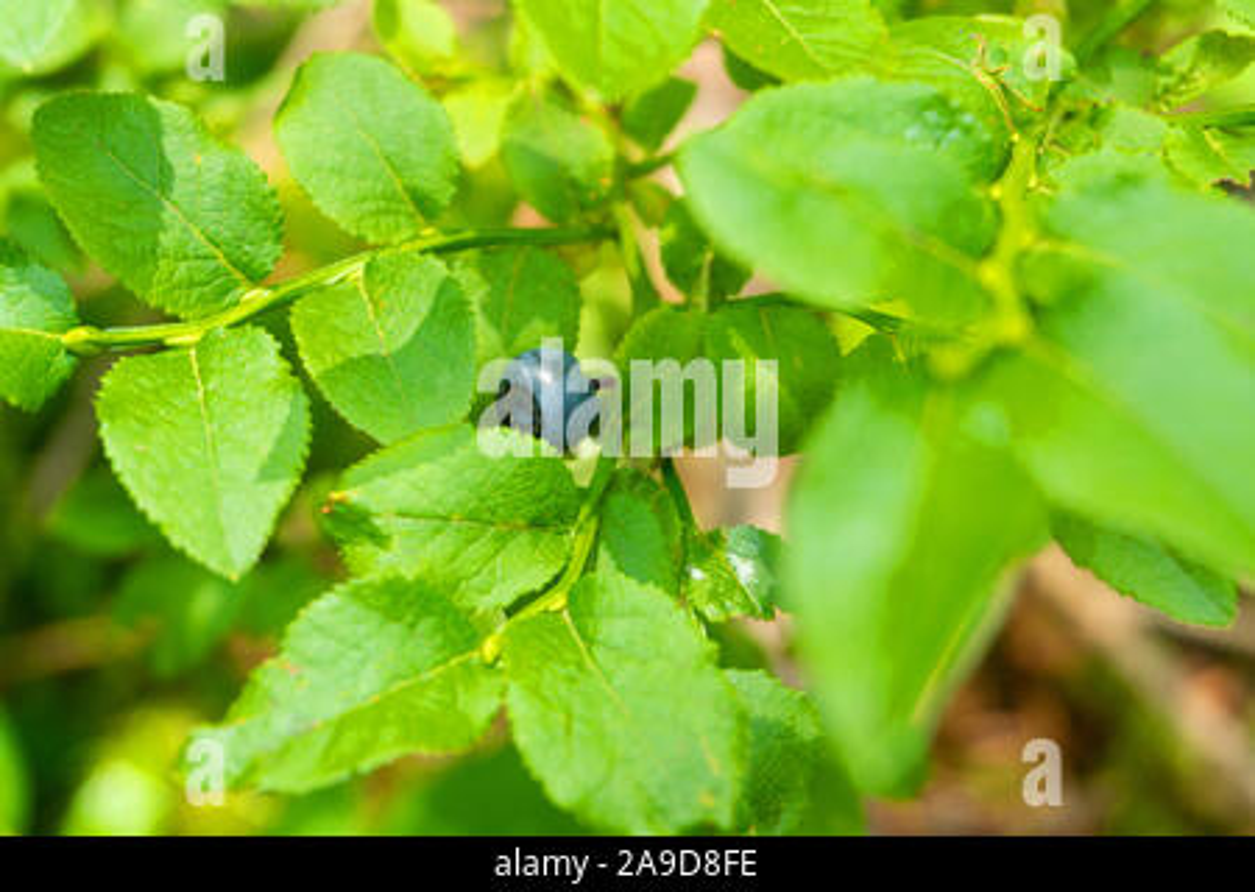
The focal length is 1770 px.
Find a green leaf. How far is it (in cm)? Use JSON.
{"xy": [902, 561], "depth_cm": 9.0}
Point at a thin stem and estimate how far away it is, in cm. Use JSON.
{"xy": [308, 282], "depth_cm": 13.1}
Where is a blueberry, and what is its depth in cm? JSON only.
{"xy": [548, 397], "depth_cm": 13.4}
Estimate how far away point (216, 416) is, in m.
0.121
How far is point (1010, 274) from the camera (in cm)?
10.3
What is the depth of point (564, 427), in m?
0.136
